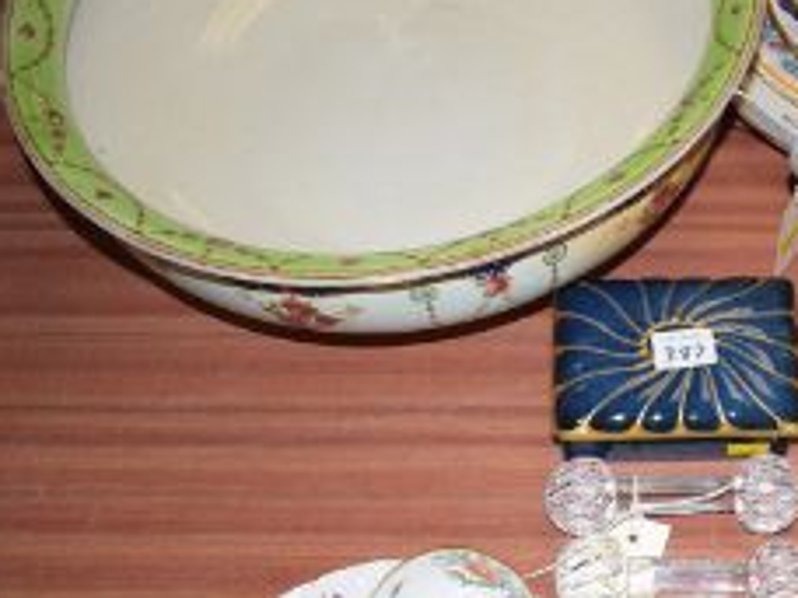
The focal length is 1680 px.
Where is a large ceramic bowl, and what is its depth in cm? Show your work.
Location: (379, 82)
Edges: (8, 103), (750, 61)
Apparent size = √((750 - 8)² + (103 - 61)²) = 743 px
Real size ≈ 37.5 cm
Distance from the camera = focal length · real size / apparent size = 1680 · 37.5 / 743 = 84.8 cm
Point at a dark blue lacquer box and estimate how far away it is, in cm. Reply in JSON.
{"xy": [677, 368], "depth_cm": 83.0}
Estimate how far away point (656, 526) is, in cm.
83.8
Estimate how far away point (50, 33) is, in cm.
80.5
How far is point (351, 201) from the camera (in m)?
0.837
